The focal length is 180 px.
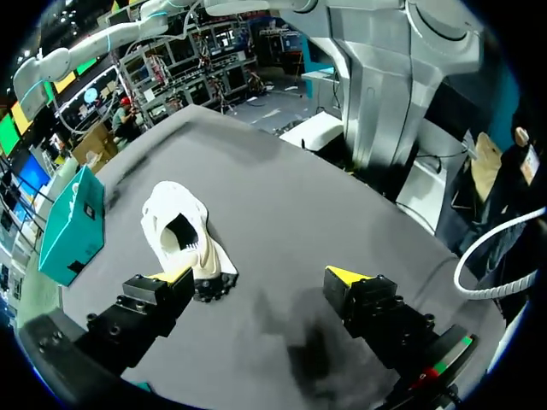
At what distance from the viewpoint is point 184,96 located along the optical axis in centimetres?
191.6

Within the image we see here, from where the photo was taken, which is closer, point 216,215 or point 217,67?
point 216,215

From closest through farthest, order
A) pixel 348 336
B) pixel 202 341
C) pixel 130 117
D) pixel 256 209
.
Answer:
1. pixel 348 336
2. pixel 202 341
3. pixel 256 209
4. pixel 130 117

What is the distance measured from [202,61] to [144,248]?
245.4cm

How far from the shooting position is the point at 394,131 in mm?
482

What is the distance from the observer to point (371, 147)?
0.57 metres

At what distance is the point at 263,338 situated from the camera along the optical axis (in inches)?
8.46

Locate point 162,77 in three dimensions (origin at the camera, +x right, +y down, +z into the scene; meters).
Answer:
(-1.260, -1.532, 1.497)

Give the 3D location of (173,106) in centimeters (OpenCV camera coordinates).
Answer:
(-125.9, -130.9, 191.4)

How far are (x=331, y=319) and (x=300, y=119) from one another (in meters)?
2.10

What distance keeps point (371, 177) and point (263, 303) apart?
67.3 centimetres

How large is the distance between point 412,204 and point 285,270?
601 mm

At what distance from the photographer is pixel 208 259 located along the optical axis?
229mm

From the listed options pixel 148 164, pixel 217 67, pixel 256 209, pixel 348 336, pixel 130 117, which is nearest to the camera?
pixel 348 336

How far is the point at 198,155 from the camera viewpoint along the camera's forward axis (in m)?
0.51

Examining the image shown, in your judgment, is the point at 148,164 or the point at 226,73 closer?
the point at 148,164

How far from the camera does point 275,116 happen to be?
2.05 metres

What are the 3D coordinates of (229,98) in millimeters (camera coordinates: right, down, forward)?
(-592, -1645, 2426)

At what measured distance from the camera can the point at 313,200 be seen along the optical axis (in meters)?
0.35

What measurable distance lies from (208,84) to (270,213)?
249.7cm

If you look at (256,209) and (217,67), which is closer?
(256,209)

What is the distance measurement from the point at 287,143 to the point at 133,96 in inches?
91.74

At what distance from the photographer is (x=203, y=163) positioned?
1.566 ft
